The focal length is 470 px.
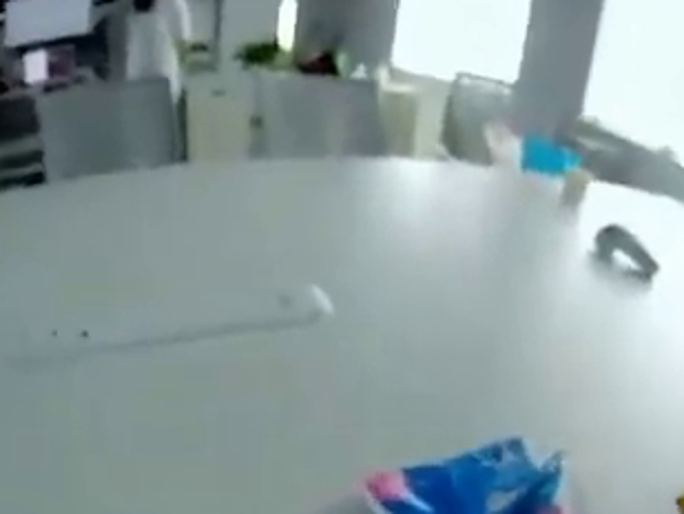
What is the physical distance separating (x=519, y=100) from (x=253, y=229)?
1.59 meters

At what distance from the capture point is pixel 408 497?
25.5 cm

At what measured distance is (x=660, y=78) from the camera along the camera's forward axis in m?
1.87

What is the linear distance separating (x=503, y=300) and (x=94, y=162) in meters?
1.29

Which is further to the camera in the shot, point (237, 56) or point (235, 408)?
point (237, 56)

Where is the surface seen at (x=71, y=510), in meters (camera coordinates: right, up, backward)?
(-0.170, -0.146, -0.223)

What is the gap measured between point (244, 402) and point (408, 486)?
138mm

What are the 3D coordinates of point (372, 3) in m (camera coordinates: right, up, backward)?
(0.308, 2.556, -4.184)

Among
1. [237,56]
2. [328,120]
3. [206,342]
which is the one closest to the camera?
[206,342]

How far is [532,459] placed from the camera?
28.8 centimetres

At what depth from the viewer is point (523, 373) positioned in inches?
15.74

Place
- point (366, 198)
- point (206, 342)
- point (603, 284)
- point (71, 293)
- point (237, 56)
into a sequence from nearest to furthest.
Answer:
point (206, 342) < point (71, 293) < point (603, 284) < point (366, 198) < point (237, 56)

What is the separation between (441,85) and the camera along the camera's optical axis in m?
3.47

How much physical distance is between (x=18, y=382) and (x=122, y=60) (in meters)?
2.32

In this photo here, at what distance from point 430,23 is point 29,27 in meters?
3.00

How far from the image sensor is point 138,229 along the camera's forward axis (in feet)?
2.00

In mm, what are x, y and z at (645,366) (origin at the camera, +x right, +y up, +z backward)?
(340, -101, -437)

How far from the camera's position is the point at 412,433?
0.32m

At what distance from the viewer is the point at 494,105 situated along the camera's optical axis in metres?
1.76

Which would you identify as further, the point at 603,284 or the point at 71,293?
the point at 603,284

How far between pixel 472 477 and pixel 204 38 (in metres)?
5.34

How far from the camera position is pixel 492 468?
28.1 cm

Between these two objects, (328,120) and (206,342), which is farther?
(328,120)
